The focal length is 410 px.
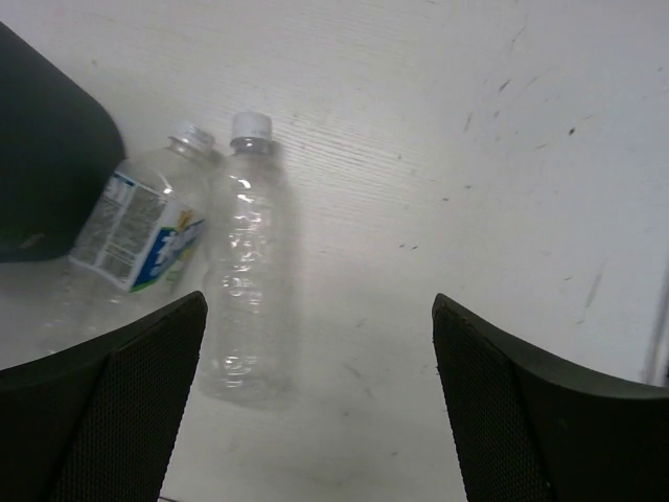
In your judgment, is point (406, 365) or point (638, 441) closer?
point (638, 441)

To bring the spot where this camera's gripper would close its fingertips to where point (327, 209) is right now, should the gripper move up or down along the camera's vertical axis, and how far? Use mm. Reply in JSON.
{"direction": "up", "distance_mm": 56}

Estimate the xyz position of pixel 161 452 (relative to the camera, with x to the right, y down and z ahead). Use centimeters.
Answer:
(-4.8, 5.4, 11.3)

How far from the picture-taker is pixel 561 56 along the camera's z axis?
34.4 cm

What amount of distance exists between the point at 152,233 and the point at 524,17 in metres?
0.351

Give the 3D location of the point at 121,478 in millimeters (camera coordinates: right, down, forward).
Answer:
(-49, 50, 92)

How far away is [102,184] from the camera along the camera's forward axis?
0.318 metres

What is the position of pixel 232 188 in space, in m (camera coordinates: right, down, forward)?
(-0.082, -0.055, 0.328)

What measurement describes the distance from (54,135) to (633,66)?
44.6cm

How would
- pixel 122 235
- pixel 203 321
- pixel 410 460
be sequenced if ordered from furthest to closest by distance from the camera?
pixel 410 460 → pixel 122 235 → pixel 203 321

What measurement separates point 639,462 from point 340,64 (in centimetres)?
35.4

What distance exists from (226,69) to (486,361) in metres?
0.342

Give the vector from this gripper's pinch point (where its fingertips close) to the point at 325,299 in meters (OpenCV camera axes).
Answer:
(-0.001, 0.019, 0.191)

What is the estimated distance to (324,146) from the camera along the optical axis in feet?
1.134

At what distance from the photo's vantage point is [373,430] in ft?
1.100

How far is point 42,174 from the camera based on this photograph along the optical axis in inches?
9.95

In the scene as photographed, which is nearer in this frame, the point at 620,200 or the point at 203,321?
the point at 203,321

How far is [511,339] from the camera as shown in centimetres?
9.8

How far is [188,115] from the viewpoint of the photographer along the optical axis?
350mm

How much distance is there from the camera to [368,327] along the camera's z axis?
1.111 feet

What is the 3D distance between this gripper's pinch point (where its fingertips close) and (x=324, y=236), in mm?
196

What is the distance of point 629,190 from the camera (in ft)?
1.109

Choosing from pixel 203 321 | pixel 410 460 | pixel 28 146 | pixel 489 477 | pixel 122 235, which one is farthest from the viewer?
pixel 410 460

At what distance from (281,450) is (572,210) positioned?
313 millimetres

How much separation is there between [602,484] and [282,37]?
376 millimetres

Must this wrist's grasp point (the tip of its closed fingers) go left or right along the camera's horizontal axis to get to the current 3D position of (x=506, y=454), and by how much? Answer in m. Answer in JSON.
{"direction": "right", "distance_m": 0.042}

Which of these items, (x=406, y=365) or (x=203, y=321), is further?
(x=406, y=365)
